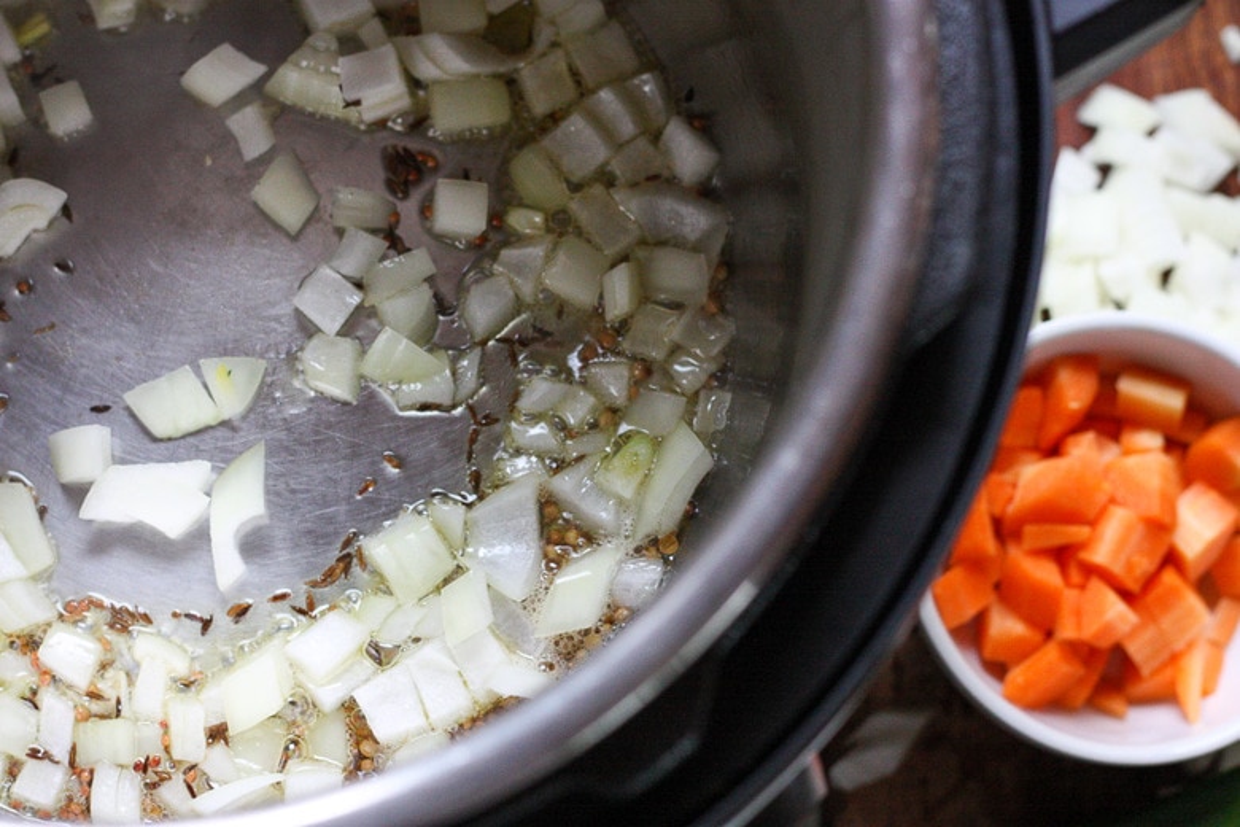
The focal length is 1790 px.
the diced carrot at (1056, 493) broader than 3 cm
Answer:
No
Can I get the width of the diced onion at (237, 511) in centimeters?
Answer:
Roughly 1.1 cm
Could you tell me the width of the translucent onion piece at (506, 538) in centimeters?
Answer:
Roughly 1.4 cm
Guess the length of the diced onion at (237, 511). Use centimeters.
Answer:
Roughly 3.0 cm
